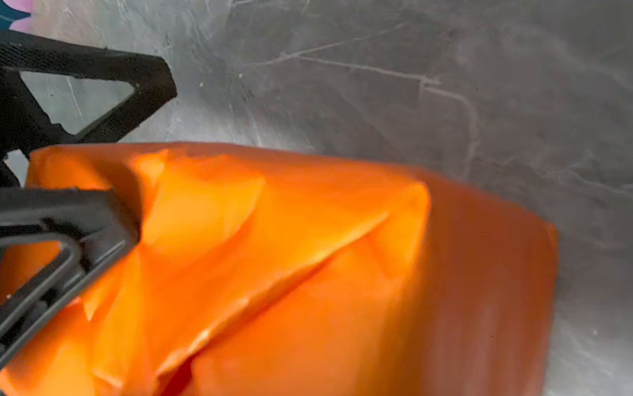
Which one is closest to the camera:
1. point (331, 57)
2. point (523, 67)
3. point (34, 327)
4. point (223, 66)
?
point (34, 327)

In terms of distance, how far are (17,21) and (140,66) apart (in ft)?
1.88

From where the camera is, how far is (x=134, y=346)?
0.273 ft

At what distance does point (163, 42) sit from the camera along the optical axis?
1.053 feet

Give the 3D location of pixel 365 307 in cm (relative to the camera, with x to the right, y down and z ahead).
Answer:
(0.8, 1.8, 7.4)

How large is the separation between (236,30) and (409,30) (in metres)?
0.12

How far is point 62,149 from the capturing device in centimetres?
11.9

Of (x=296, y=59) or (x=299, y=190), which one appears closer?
(x=299, y=190)

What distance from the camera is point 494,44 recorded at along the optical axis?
0.18 metres

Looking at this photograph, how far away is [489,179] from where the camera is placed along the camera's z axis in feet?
0.57

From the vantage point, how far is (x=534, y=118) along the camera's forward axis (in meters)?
0.17

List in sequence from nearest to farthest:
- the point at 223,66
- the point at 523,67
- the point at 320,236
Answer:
the point at 320,236, the point at 523,67, the point at 223,66

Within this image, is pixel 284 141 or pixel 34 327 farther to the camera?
pixel 284 141

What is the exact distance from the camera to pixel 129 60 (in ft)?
0.48

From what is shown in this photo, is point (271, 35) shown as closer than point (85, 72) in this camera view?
No

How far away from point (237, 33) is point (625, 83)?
0.683 ft

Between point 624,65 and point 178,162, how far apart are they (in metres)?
0.15

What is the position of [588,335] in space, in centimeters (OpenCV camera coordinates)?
(9.5, 4.6, 15.2)

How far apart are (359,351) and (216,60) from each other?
0.25 metres

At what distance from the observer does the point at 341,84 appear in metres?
0.22

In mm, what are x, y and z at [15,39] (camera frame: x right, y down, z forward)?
(-108, -53, 142)

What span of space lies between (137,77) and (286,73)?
4.25 inches

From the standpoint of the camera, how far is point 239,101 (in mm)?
266
